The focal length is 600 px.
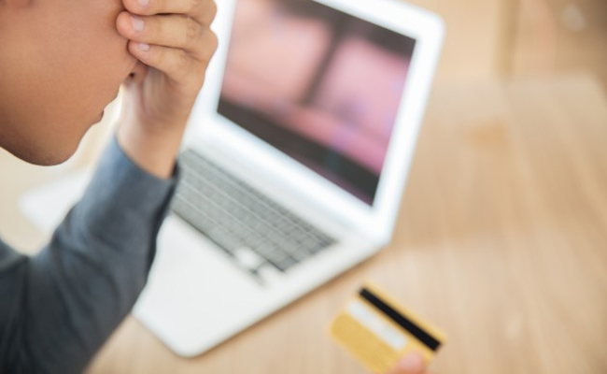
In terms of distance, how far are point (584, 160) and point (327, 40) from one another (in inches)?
18.7

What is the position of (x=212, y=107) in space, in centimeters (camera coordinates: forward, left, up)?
(96, 15, 13)

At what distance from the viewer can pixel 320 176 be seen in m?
0.85

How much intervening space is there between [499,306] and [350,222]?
22cm

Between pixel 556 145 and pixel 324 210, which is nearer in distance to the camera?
pixel 324 210

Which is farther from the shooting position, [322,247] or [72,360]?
[322,247]

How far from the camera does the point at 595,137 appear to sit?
3.34ft

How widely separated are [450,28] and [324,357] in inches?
82.3

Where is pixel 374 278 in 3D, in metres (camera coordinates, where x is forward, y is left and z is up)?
(0.77, -0.09, -0.12)

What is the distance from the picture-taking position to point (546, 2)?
109 inches

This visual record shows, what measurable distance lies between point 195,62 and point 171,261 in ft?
0.98

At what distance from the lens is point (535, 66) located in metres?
2.46

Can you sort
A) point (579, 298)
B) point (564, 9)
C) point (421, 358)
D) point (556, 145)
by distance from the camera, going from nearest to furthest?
point (421, 358) < point (579, 298) < point (556, 145) < point (564, 9)

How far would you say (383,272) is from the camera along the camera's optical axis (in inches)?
30.7

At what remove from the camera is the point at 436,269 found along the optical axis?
78 centimetres

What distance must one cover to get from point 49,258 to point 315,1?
18.8 inches

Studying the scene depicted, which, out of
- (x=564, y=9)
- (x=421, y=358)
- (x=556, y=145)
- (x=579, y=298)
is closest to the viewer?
(x=421, y=358)

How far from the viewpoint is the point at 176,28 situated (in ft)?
1.59

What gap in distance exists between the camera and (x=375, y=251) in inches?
31.4

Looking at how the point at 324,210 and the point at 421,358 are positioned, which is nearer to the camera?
the point at 421,358

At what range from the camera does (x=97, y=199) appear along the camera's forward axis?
68 centimetres

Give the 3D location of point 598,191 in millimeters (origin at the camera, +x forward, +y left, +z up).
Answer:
(917, -451, -6)

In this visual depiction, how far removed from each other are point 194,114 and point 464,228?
464 mm
